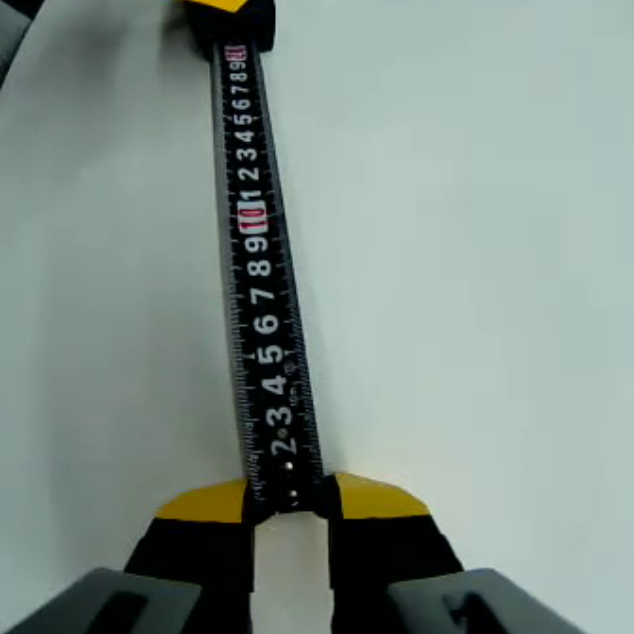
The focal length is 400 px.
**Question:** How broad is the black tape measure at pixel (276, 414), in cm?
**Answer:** roughly 2.2 cm

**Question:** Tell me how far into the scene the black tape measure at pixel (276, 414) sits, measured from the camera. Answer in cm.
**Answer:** roughly 11.7 cm

